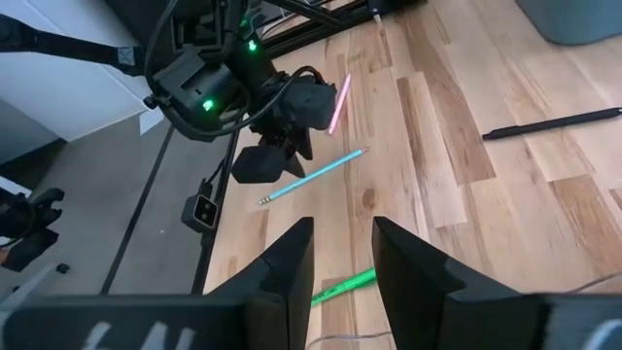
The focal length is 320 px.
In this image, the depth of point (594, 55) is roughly 0.400 m.
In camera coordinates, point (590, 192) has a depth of 0.316 m.
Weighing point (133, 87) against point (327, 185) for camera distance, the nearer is point (327, 185).
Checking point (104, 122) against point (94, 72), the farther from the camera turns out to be point (104, 122).
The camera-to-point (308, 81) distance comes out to 0.351 m.
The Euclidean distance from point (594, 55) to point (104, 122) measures 3.747 m.
